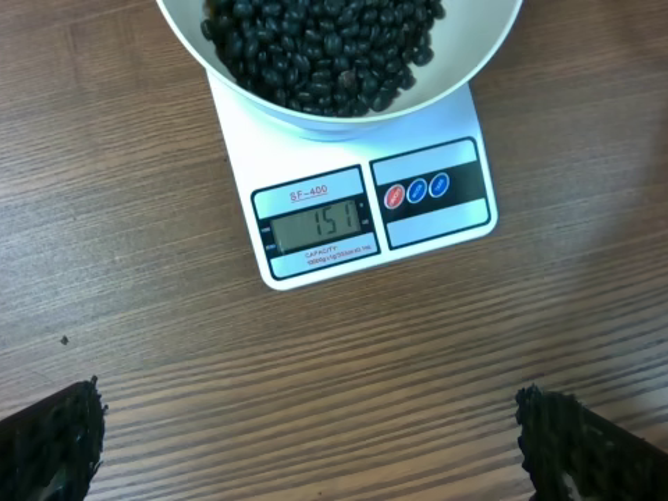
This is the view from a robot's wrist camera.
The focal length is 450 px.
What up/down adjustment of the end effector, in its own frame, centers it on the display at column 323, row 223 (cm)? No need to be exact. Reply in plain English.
Go 3 cm down.

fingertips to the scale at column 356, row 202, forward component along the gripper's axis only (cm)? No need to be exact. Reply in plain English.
19 cm more.

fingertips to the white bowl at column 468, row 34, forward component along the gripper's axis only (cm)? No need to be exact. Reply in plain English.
17 cm more.

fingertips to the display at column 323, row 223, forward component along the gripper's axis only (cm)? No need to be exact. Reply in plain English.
18 cm more.

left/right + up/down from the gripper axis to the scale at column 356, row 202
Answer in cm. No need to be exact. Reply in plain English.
Go 2 cm right and 2 cm down.

